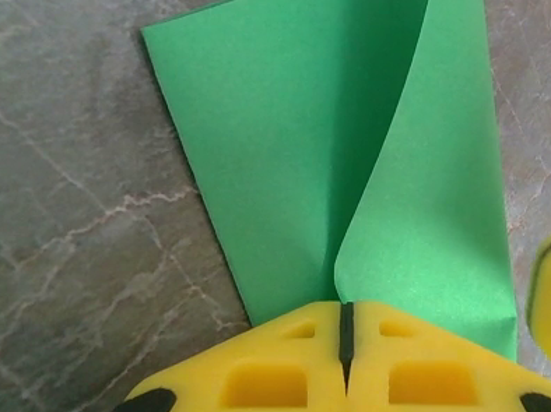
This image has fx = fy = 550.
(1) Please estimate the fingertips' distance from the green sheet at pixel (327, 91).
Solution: ~4.1 centimetres.
